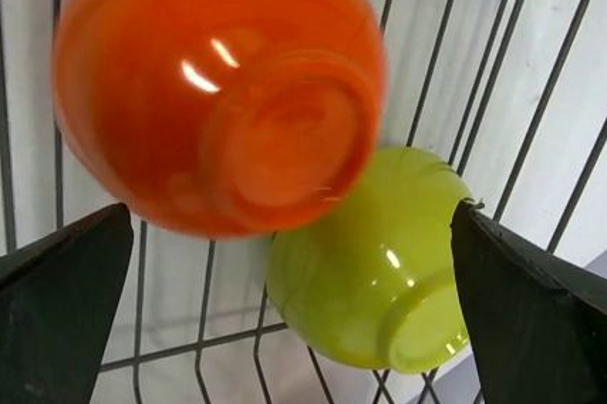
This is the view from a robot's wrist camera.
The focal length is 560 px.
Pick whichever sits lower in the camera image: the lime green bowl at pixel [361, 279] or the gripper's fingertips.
The lime green bowl at pixel [361, 279] is lower in the camera image.
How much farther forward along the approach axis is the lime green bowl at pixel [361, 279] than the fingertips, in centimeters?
2.1cm or so.
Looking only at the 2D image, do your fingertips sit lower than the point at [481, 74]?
Yes.
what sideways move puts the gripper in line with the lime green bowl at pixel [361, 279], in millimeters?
Something like 26mm right.
